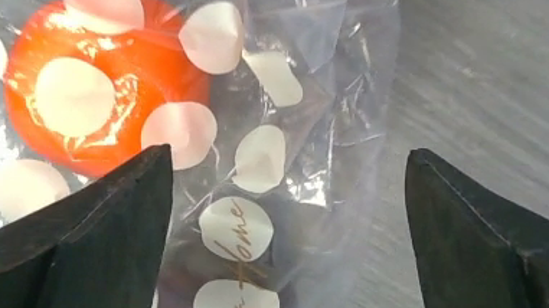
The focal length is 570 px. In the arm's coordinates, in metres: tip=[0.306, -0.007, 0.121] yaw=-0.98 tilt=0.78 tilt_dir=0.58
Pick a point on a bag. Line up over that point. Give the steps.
Bag: pixel (45, 28)
Going straight down, the gripper lands at: (288, 121)
Error right in the picture ≈ -0.086 m
Error up in the picture ≈ 0.036 m
Picture right, in the arm's axes = (cos(yaw), sin(yaw)) = (cos(-0.98), sin(-0.98)) = (0.557, -0.830)
Picture up, in the arm's axes = (-sin(yaw), cos(yaw)) = (0.830, 0.557)
Move = error right * picture right + error up * picture up = -0.086 * (0.557, -0.830) + 0.036 * (0.830, 0.557) = (-0.018, 0.091) m
New position = tip + move = (0.306, -0.007) + (-0.018, 0.091) = (0.288, 0.084) m
Distance to move = sqrt((-0.018)^2 + 0.091^2) = 0.093 m
Lined up before the move (within 0.02 m)? 0.093 >= 0.02, so no
